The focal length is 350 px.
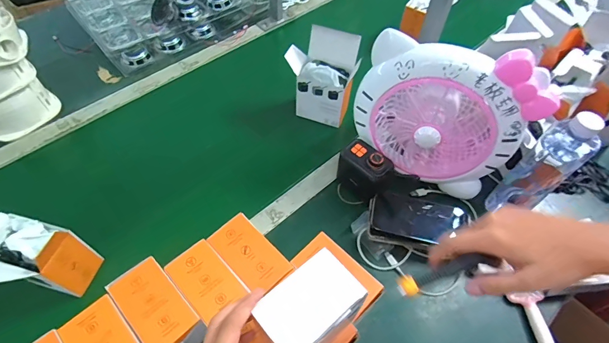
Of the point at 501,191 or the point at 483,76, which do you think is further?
the point at 501,191

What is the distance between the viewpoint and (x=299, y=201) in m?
0.63

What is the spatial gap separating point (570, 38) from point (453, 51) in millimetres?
387

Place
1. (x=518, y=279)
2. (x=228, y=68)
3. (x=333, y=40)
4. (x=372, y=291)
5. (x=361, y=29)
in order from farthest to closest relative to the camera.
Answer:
(x=361, y=29) > (x=228, y=68) > (x=333, y=40) > (x=372, y=291) > (x=518, y=279)

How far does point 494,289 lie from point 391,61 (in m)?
0.34

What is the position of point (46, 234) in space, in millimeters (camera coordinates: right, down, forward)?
(-352, 86, 482)

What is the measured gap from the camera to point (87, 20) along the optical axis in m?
0.86

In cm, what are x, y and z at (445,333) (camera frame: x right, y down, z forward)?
(20.7, 24.0, 52.1)

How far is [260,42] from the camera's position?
946 millimetres

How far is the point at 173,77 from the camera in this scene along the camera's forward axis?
812 mm

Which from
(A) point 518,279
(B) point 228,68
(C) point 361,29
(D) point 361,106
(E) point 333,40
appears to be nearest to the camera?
(A) point 518,279

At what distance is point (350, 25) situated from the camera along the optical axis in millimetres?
1207

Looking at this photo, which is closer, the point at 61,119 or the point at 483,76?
the point at 483,76

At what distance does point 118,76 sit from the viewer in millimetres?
811

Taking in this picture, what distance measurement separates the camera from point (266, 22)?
3.046 feet

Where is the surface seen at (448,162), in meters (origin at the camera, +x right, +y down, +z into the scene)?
(0.244, -0.015, 0.597)

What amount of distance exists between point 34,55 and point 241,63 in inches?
18.22

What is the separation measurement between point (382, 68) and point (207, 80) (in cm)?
54.4

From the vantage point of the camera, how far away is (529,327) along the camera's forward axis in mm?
517

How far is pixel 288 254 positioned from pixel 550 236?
0.37m

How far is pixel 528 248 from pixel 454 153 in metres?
0.30

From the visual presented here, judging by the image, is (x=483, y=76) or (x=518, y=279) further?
(x=483, y=76)

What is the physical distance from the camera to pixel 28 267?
1.527 feet
